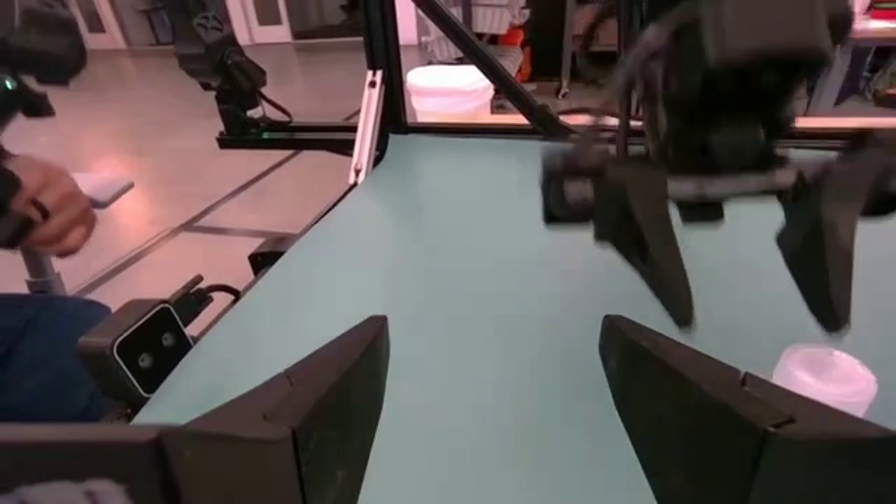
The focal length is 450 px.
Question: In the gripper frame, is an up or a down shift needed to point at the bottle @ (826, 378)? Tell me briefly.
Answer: The gripper should go down.

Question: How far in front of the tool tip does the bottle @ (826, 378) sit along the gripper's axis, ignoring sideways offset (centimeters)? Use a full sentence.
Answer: The approach-axis offset between the TCP and the bottle @ (826, 378) is 5.7 centimeters.

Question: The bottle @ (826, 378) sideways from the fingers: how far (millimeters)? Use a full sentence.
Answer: Taken left-right from the claw, the bottle @ (826, 378) is located 142 millimeters right.

